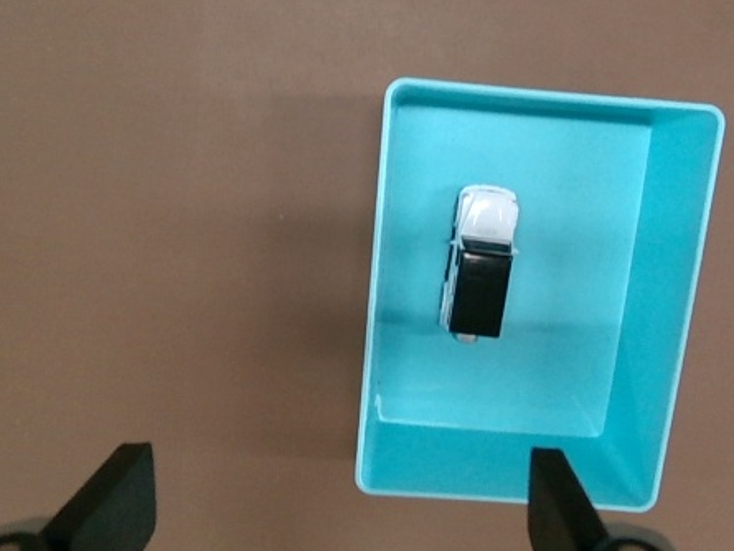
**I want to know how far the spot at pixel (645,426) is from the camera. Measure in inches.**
Around 20.4 inches.

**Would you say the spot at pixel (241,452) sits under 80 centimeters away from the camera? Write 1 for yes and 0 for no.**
1

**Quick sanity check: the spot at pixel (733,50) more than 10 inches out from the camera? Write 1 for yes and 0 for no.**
1

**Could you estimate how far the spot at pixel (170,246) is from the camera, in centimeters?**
About 56.9 centimeters from the camera.

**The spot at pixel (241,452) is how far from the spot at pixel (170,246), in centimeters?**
The distance is about 20.6 centimeters.

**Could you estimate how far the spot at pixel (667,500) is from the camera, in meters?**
Around 0.618 meters.

